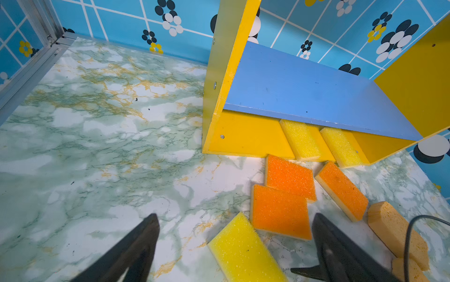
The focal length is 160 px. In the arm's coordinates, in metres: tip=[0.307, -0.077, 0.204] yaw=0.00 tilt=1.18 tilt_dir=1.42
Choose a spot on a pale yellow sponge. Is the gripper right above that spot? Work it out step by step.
Pale yellow sponge: pixel (244, 259)
Where the gripper would land: (190, 252)
Offset right in the picture ~ 0.082 m
Offset up in the picture ~ -0.008 m
Picture right, in the arm's axes = (cos(yaw), sin(yaw)) = (cos(0.00), sin(0.00)) = (1.000, 0.000)
Picture up, in the arm's axes = (-sin(yaw), cos(yaw)) = (0.000, 1.000)
Move = offset right * picture right + offset up * picture up = 0.082 * (1.000, 0.000) + (-0.008) * (0.000, 1.000) = (0.082, -0.008) m
New position = tip + move = (0.307, -0.077) + (0.082, -0.008) = (0.389, -0.085) m
Length of the move = sqrt(0.082**2 + (-0.008)**2) = 0.082 m
Lined up (within 0.02 m)? 0.082 >= 0.02, so no
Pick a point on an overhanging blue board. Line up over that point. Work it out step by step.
Overhanging blue board: pixel (283, 86)
Where the gripper would land: (190, 252)
Offset right in the picture ~ 0.120 m
Offset up in the picture ~ 0.234 m
Picture right, in the arm's axes = (cos(yaw), sin(yaw)) = (cos(0.00), sin(0.00)) = (1.000, 0.000)
Picture up, in the arm's axes = (-sin(yaw), cos(yaw)) = (0.000, 1.000)
Move = offset right * picture right + offset up * picture up = 0.120 * (1.000, 0.000) + 0.234 * (0.000, 1.000) = (0.120, 0.234) m
New position = tip + move = (0.307, -0.077) + (0.120, 0.234) = (0.427, 0.157) m
Length of the move = sqrt(0.120**2 + 0.234**2) = 0.263 m
Already lined up (within 0.02 m)? 0.263 >= 0.02, so no
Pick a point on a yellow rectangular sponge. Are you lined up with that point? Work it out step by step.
Yellow rectangular sponge: pixel (386, 221)
Where the gripper would land: (190, 252)
Offset right in the picture ~ 0.411 m
Offset up in the picture ~ 0.053 m
Picture right, in the arm's axes = (cos(yaw), sin(yaw)) = (cos(0.00), sin(0.00)) = (1.000, 0.000)
Picture up, in the arm's axes = (-sin(yaw), cos(yaw)) = (0.000, 1.000)
Move = offset right * picture right + offset up * picture up = 0.411 * (1.000, 0.000) + 0.053 * (0.000, 1.000) = (0.411, 0.053) m
New position = tip + move = (0.307, -0.077) + (0.411, 0.053) = (0.718, -0.024) m
Length of the move = sqrt(0.411**2 + 0.053**2) = 0.414 m
Lined up (within 0.02 m)? 0.414 >= 0.02, so no
